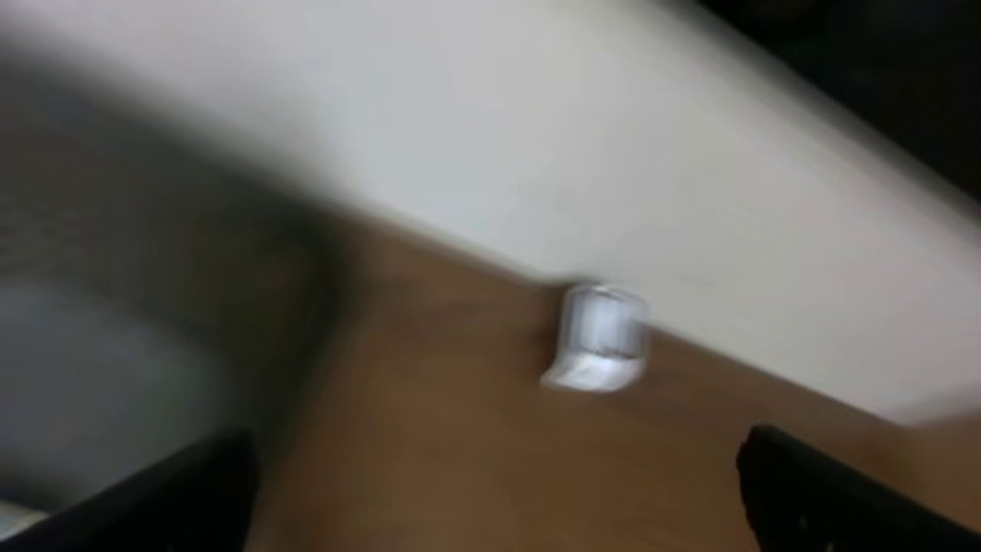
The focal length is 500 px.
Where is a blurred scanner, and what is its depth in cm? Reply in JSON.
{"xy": [597, 338], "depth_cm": 63.6}
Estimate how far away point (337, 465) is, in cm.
48.7
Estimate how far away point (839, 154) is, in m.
0.523
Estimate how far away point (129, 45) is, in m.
0.478
